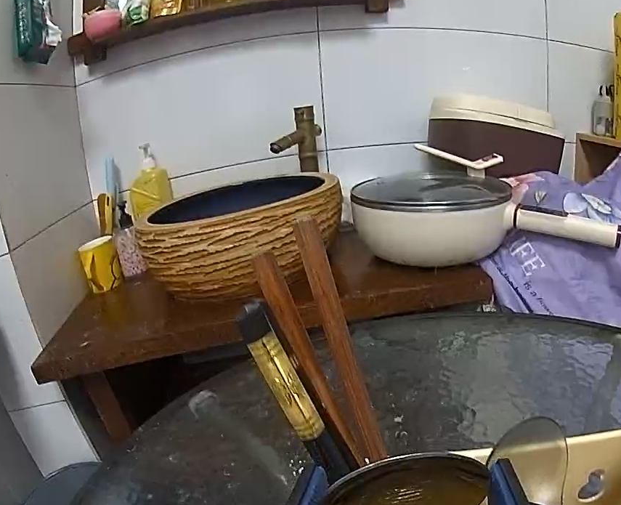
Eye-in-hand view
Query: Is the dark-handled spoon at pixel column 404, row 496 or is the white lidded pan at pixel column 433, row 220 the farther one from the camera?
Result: the white lidded pan
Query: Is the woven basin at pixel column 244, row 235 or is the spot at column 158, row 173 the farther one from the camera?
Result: the spot at column 158, row 173
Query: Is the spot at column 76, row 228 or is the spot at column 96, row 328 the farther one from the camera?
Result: the spot at column 76, row 228
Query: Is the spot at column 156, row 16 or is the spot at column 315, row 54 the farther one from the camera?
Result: the spot at column 315, row 54
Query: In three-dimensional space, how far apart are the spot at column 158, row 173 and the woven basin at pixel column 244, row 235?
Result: 446mm
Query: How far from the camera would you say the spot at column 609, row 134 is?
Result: 995mm
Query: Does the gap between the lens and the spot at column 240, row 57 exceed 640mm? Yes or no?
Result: yes
